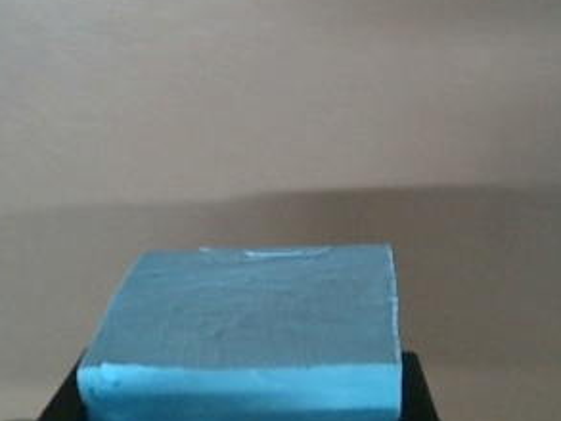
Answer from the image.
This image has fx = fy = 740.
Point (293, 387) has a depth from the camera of 13 cm.
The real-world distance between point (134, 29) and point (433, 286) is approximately 12 cm.
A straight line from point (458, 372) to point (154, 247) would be 11 cm long.
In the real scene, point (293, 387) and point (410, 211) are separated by 11 cm, point to point.
